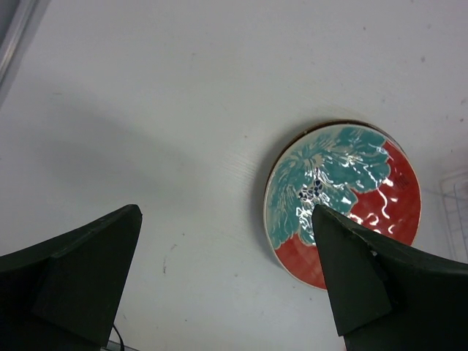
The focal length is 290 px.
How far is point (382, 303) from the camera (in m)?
0.079
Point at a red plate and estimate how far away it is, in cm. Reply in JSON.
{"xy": [344, 197], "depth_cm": 37.7}
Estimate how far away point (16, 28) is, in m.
0.339
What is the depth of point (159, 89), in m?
0.360
